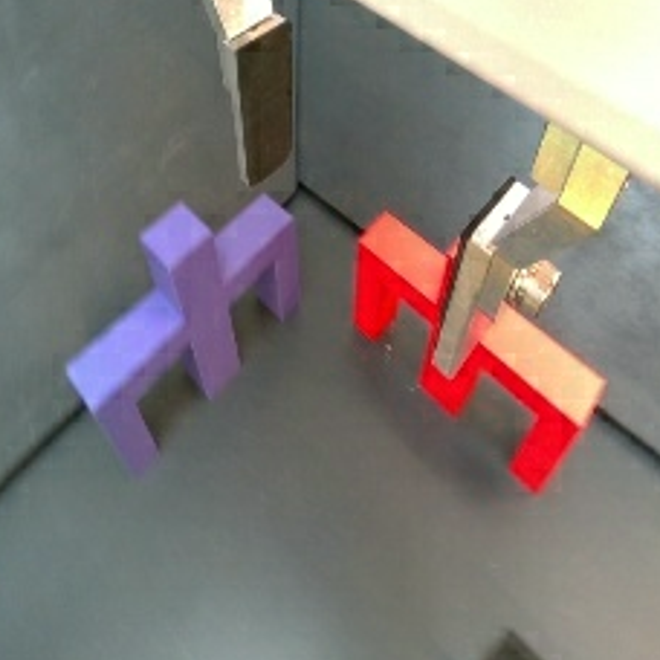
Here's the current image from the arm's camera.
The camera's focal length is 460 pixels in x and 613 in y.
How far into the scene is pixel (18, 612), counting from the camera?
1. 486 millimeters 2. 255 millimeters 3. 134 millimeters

2

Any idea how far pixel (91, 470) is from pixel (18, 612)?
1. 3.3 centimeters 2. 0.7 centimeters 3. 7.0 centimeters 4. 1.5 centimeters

3

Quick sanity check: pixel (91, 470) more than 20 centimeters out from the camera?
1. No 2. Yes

2

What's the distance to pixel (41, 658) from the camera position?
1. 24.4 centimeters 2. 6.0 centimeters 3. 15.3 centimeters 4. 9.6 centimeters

1

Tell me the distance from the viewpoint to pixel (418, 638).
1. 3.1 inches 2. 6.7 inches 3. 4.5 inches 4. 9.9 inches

4

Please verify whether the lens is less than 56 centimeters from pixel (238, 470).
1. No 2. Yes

2

